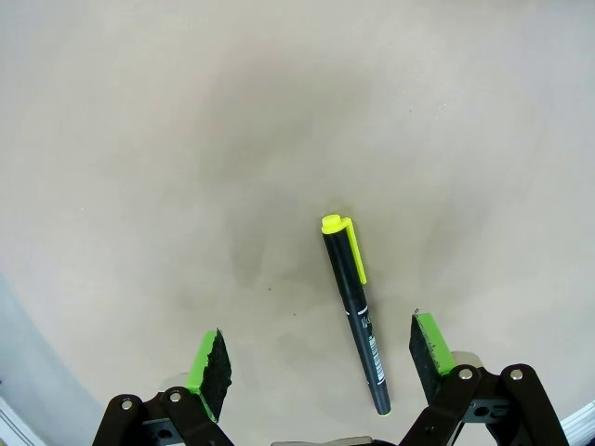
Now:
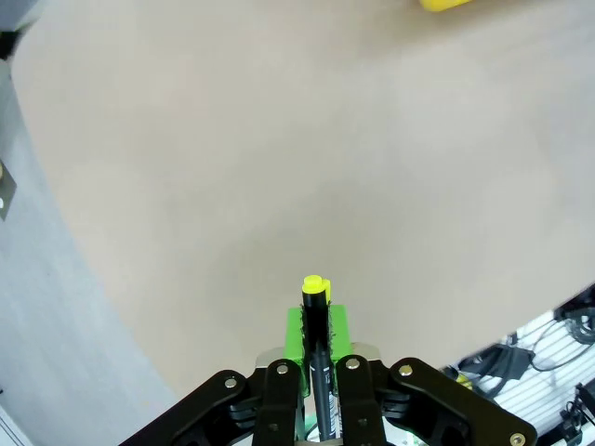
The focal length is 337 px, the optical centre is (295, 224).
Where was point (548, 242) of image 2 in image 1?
out of view
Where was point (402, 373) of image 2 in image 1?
on the gripper
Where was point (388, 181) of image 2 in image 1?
[536, 217]
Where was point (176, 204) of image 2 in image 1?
[143, 247]
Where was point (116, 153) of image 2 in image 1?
[41, 153]
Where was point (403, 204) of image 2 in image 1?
[548, 255]
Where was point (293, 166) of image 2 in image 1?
[377, 184]
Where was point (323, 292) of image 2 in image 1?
moved
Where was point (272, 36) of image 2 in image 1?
out of view
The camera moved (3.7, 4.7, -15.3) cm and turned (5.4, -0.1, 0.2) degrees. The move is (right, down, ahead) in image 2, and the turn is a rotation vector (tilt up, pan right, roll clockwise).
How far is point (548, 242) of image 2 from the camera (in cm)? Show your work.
In image 1: out of view, so can't triangulate
Estimated depth ≈ 28.6 cm
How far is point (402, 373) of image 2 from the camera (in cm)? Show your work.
In image 1: it moves with the camera, so can't triangulate
Estimated depth ≈ 9.7 cm
